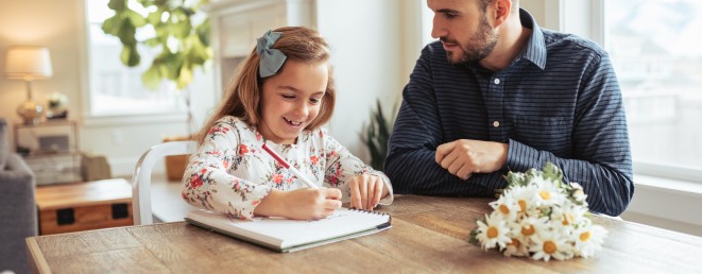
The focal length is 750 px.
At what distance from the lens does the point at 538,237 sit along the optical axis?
1091 millimetres

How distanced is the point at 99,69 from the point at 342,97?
13.9ft

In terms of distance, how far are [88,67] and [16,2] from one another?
32.3 inches

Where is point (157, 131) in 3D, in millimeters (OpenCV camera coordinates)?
(-1864, -56, 7316)

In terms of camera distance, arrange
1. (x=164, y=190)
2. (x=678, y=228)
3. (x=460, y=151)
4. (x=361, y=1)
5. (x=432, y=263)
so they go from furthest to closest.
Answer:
(x=164, y=190), (x=361, y=1), (x=678, y=228), (x=460, y=151), (x=432, y=263)

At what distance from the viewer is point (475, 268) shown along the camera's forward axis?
3.51 feet

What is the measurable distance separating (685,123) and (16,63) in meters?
5.55

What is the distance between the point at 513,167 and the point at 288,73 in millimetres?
530

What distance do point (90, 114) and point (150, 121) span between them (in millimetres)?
539

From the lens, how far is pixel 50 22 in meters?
6.87

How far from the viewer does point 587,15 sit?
271 cm

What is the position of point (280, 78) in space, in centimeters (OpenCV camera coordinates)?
(-15, -13, 167)

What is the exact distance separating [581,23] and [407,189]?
49.8 inches

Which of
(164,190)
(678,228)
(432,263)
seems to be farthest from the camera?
(164,190)

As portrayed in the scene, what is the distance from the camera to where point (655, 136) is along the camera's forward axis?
2.63m

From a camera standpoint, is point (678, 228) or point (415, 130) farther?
point (678, 228)

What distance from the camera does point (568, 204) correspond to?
109 cm

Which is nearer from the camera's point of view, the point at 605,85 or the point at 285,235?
the point at 285,235

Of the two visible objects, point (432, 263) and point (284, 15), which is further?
point (284, 15)

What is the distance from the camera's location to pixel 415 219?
1.42m

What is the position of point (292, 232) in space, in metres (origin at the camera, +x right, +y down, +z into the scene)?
(-0.10, 0.16, 1.26)

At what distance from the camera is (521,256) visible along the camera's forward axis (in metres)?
1.13

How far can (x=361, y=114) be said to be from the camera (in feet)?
12.3
